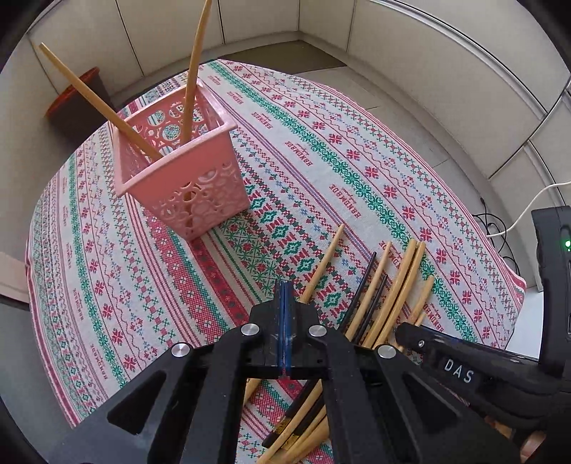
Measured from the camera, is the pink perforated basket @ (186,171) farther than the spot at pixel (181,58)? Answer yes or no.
No
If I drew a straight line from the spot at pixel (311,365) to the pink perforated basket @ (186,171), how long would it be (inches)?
Roughly 4.6 in
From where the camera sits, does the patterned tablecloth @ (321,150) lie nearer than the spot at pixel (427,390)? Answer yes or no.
No
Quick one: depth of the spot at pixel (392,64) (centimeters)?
Roughly 54.2 cm
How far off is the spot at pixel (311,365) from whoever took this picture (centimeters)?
Roughly 6.6 cm
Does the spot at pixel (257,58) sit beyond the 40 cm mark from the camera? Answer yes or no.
Yes
